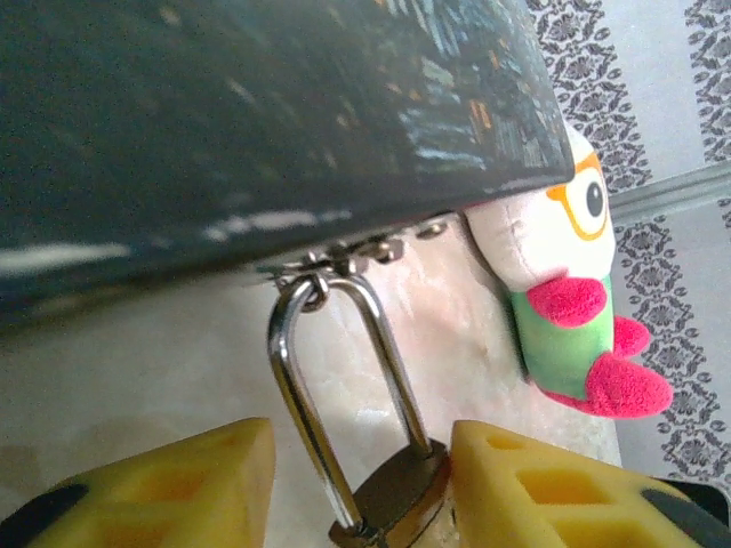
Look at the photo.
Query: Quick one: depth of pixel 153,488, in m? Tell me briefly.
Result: Along the camera's viewing axis, pixel 153,488 is 0.070 meters out.
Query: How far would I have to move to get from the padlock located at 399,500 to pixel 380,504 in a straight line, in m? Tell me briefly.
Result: The padlock located at 399,500 and pixel 380,504 are 0.004 meters apart.
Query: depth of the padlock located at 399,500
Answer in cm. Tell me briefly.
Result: The z-distance from the camera to the padlock located at 399,500 is 9.0 centimeters.
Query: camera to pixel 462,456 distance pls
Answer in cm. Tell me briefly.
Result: Pixel 462,456 is at a depth of 8.5 centimeters.
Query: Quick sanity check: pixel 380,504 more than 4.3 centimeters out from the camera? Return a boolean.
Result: True
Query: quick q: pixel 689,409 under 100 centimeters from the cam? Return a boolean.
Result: True
